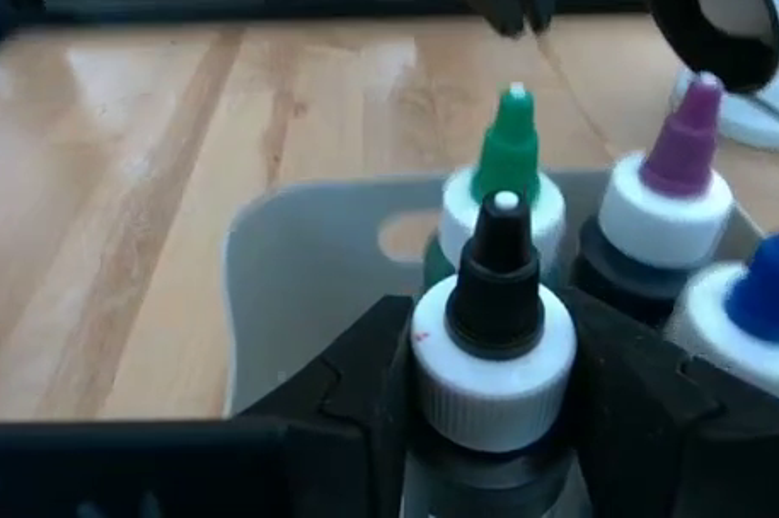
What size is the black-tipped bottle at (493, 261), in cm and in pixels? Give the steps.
Real size ≈ 2.5 cm
Edges: (493, 196), (493, 358)
Size in the image = 358 - 196 = 162 px
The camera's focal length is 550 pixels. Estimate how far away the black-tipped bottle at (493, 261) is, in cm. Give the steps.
Depth = focal length · real size / size in the image = 550 · 2.5 / 162 = 8.5 cm
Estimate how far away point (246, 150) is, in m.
0.313
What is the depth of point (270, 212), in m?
0.147
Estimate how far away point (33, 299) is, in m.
0.226
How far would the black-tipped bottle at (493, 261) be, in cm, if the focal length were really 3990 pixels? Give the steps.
Depth = focal length · real size / size in the image = 3990 · 2.5 / 162 = 61.6 cm
